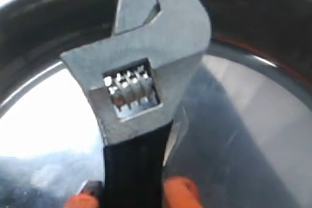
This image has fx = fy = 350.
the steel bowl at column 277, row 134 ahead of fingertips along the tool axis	0.9 inches
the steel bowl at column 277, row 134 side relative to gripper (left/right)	right
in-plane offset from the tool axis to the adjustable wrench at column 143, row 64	0.1 inches to the right, 2.0 inches up
